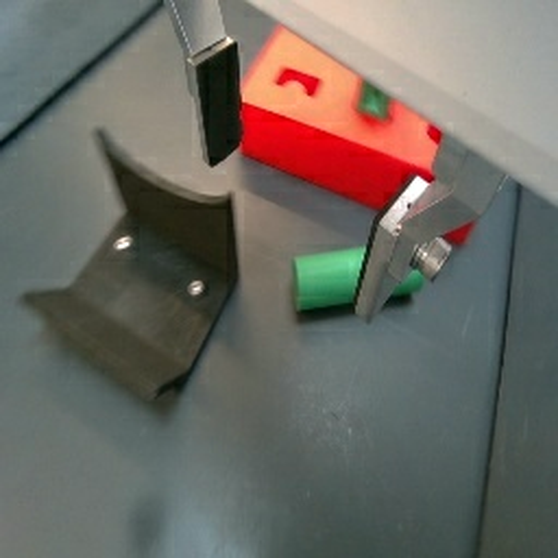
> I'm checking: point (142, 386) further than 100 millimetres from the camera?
Yes
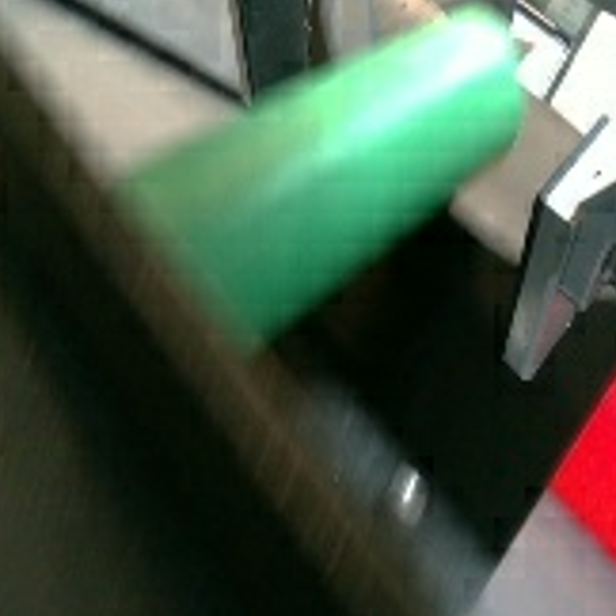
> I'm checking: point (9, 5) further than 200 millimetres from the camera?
Yes
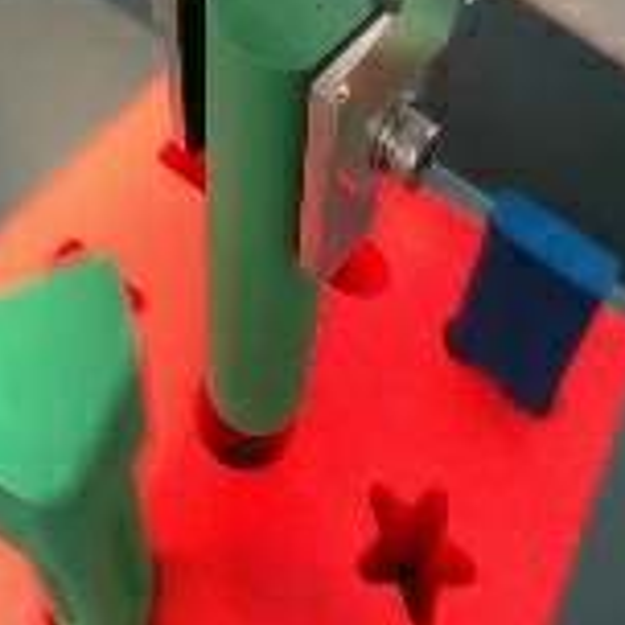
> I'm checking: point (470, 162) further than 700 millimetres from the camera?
No
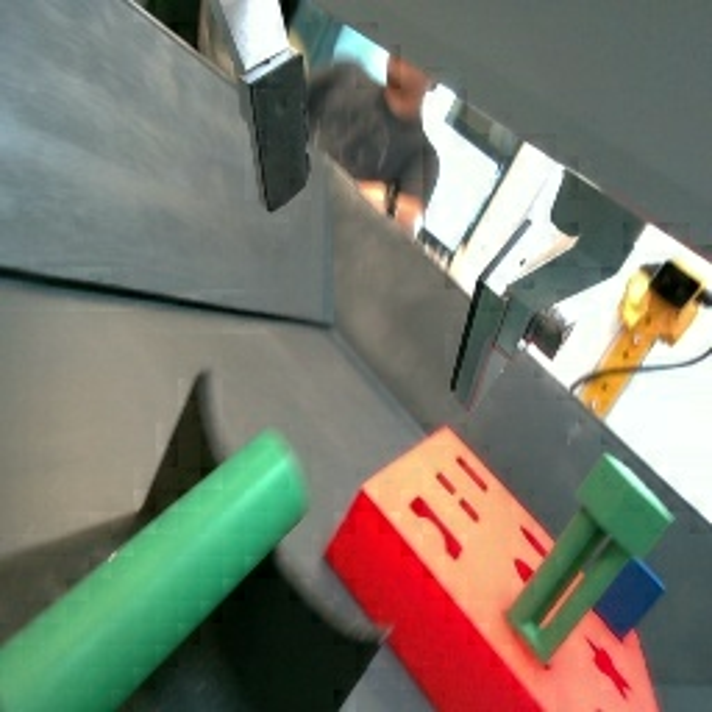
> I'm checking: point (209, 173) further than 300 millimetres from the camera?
Yes
